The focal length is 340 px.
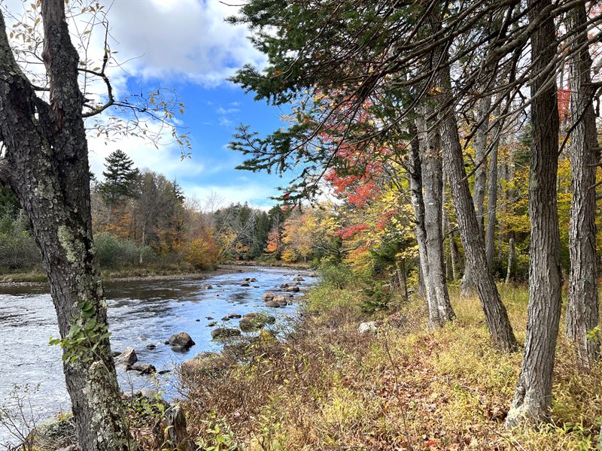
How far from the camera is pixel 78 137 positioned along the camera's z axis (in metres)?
2.89

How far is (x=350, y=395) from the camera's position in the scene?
4.39 m

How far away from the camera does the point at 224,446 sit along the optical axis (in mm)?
3912

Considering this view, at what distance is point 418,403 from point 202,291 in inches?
807

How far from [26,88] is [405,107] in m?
3.44

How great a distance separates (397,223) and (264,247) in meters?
42.4

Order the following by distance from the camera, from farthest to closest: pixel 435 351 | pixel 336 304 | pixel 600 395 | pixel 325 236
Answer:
pixel 325 236 > pixel 336 304 > pixel 435 351 > pixel 600 395

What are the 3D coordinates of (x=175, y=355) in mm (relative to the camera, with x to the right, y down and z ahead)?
(-3607, 3759, 9742)

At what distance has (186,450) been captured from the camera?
129 inches

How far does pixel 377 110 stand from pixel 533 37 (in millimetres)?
1545

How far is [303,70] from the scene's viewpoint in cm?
317

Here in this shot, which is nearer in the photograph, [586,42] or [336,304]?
[586,42]

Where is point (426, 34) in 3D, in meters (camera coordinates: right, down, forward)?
(1.29, -1.97, 3.50)

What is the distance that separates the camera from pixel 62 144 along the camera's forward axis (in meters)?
2.82

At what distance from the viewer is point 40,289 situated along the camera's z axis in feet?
66.9

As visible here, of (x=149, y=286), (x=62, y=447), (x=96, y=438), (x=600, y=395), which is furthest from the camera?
(x=149, y=286)

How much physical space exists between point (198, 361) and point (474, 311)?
6.52 m

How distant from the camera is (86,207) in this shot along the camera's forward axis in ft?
9.52

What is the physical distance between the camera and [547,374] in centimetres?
310

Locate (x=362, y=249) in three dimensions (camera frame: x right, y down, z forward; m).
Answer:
(2.41, 0.93, 13.32)

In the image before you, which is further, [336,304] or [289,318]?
[336,304]

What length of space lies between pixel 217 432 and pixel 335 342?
15.8 ft
